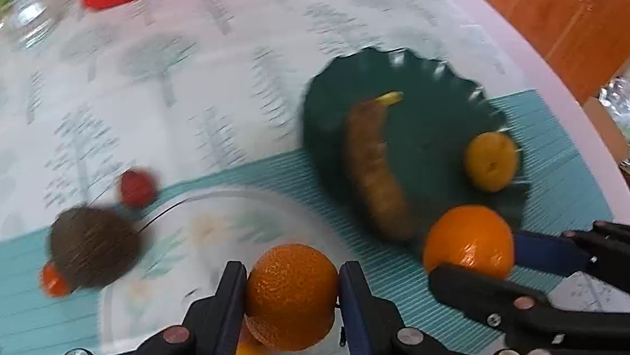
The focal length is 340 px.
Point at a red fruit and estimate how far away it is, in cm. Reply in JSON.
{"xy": [137, 187], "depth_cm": 24.4}
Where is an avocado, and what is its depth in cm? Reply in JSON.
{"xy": [94, 246], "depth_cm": 19.0}
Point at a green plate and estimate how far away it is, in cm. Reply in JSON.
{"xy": [422, 89], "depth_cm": 34.2}
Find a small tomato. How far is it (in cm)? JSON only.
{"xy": [54, 281], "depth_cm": 20.2}
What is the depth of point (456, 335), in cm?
23.4
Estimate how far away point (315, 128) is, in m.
0.288
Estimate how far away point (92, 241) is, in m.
0.189
